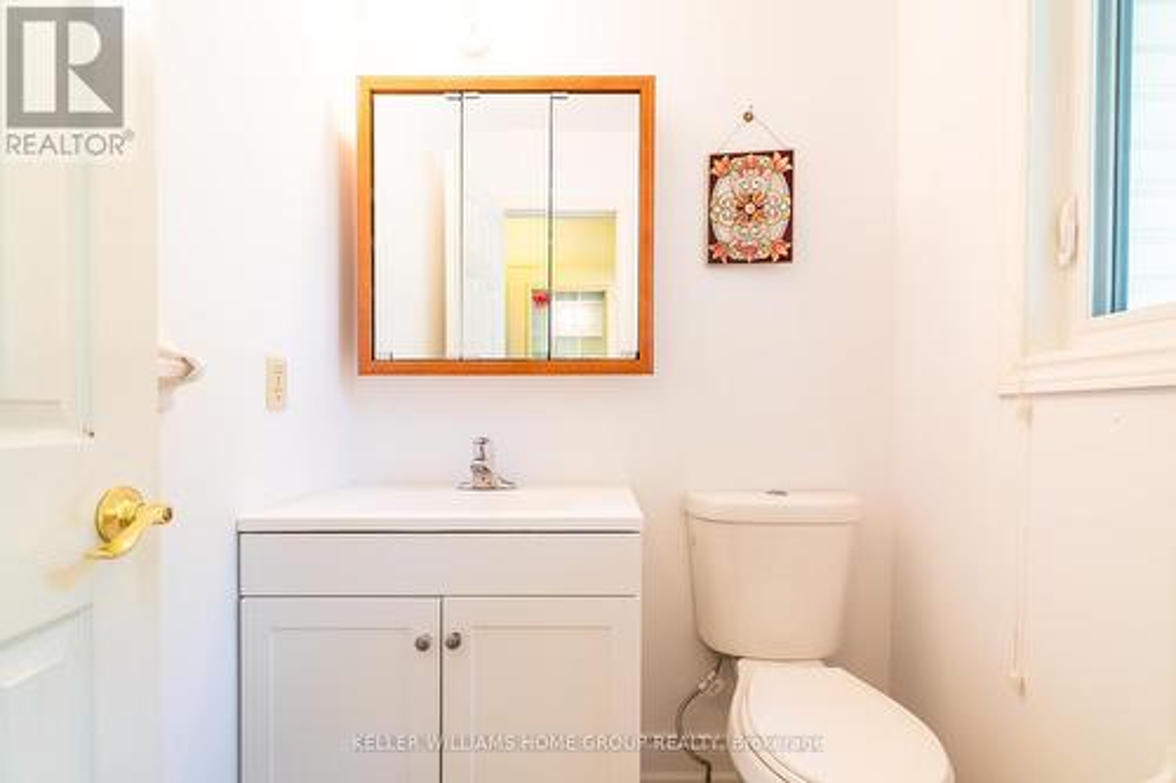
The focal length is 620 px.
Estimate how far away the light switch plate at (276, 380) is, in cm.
124.5
